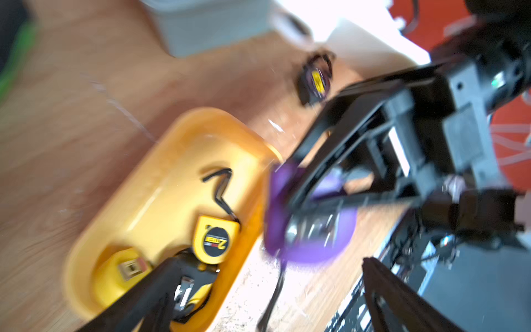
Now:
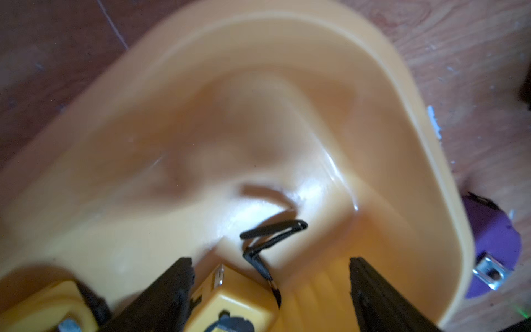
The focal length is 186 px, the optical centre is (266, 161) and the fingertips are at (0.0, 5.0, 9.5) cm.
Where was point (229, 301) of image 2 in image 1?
[208, 219]
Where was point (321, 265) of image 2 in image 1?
[258, 202]
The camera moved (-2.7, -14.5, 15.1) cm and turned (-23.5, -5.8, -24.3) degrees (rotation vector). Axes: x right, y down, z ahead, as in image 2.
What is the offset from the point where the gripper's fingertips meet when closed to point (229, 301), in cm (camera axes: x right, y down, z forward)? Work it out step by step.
In image 1: (208, 219)
Lens distortion: small
With the camera's turn undone = (208, 219) rotated by (23.5, 5.8, 24.3) degrees = (227, 119)
Parallax in y = 119 − 301 = -182 px
Pixels from centre = 119 − 161 = -42 px
Depth = (focal length × move down − pixels from centre × move ahead) / parallax = (186 × (-14.5) − (-42) × 15.1) / (-182) = (-2697 − (-634.2)) / (-182) = -2062.8 / (-182) = 11.3 cm
Right of the camera ≈ -2.3 cm
Down from the camera ≈ 7.9 cm
From the fingertips = (right, down, depth) − fingertips = (-2.3, 7.9, 11.3) − (0.0, 5.0, 9.5) = (-2.3, 2.9, 1.8) cm
Would the fingertips close on that exact spot? no
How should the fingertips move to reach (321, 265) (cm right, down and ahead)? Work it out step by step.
In image 1: (258, 202)
Lens distortion: small
With the camera's turn undone = (258, 202) rotated by (23.5, 5.8, 24.3) degrees = (277, 124)
Parallax in y = 124 − 265 = -141 px
Pixels from centre = 124 − 161 = -37 px
Depth = (focal length × move down − pixels from centre × move ahead) / parallax = (186 × (-14.5) − (-37) × 15.1) / (-141) = (-2697 − (-558.7)) / (-141) = -2138.3 / (-141) = 15.2 cm
Right of the camera ≈ 4.4 cm
Down from the camera ≈ 7.9 cm
From the fingertips = (right, down, depth) − fingertips = (4.4, 7.9, 15.2) − (0.0, 5.0, 9.5) = (4.4, 2.9, 5.7) cm
Would the fingertips close on that exact spot? no
